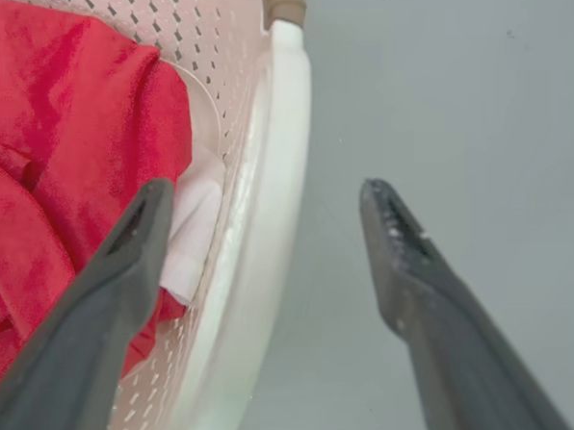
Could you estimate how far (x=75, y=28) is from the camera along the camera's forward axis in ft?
0.729

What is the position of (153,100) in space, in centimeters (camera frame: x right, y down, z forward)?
(-7.1, -6.0, 24.2)

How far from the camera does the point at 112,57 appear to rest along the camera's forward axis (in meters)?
0.229

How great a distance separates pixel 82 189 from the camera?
21.6 cm

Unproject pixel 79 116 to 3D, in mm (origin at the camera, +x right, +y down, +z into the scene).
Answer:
(-99, -47, 217)

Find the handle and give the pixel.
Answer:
(278, 142)

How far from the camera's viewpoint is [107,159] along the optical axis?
0.224 m

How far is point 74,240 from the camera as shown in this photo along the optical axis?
0.202 meters

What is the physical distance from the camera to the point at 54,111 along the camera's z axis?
0.721 feet

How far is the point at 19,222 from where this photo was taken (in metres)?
0.197

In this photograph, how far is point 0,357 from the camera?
0.666ft

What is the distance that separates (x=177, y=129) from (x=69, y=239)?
0.250ft
